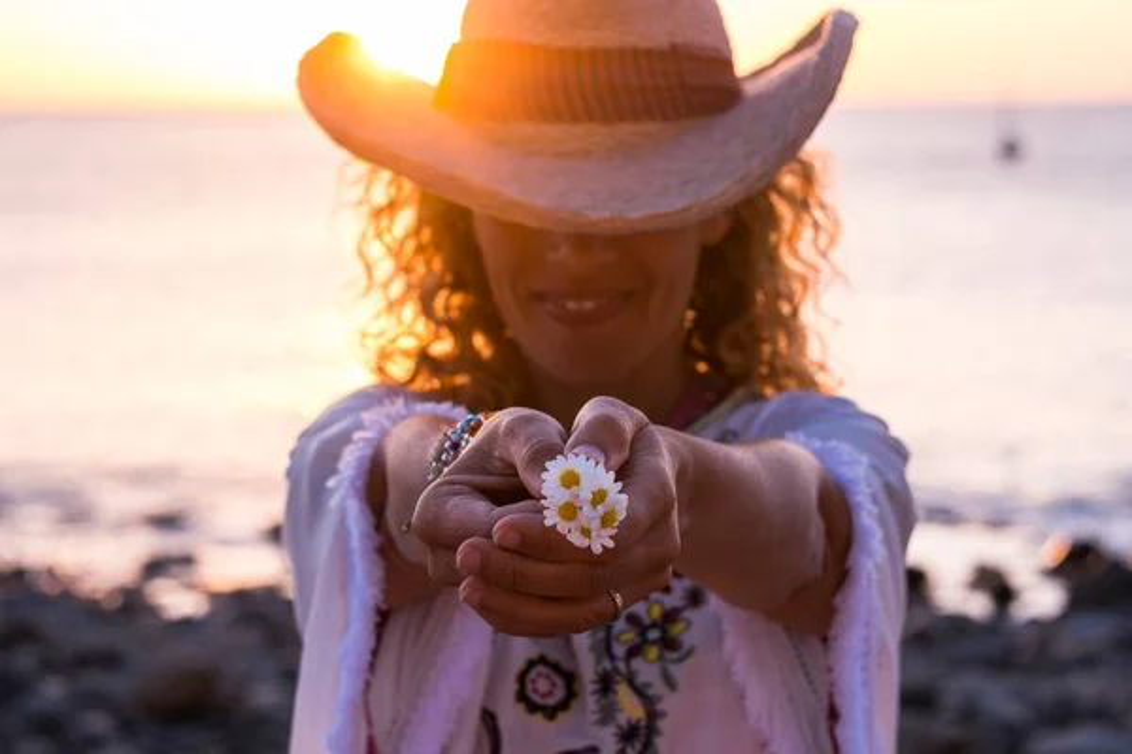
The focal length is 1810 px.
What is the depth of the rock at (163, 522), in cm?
1318.8
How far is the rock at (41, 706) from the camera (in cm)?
796.9
